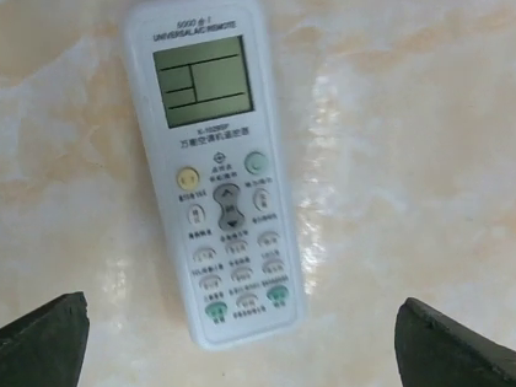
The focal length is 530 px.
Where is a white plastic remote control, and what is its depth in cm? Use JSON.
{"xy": [195, 35], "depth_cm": 17.4}
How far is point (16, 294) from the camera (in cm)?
21.0
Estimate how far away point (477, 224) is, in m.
0.247
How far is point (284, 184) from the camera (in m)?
0.198
